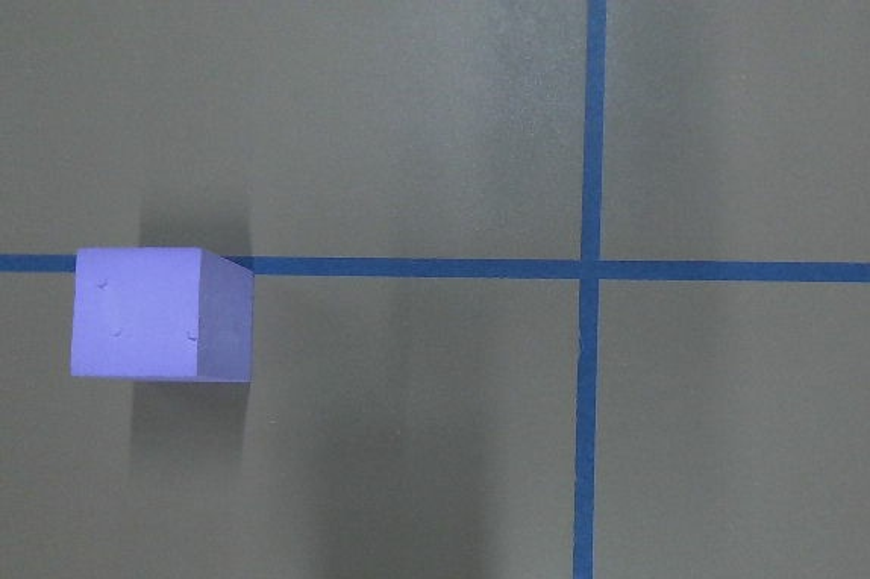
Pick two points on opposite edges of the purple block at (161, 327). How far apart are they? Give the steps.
Real span ≈ 6.2 cm
Edges: (160, 381), (163, 248)
Span in pixels = √((163 - 160)² + (381 - 248)²) = 133 px
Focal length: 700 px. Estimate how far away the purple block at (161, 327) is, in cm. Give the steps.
Depth = focal length × real span / span in pixels = 700 × 6.2 / 133 = 32.6 cm
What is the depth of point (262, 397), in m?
0.377
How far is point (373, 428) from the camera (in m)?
0.371
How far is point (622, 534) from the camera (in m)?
0.358
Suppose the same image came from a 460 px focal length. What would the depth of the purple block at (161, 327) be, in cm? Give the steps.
Depth = focal length × real span / span in pixels = 460 × 6.2 / 133 = 21.4 cm
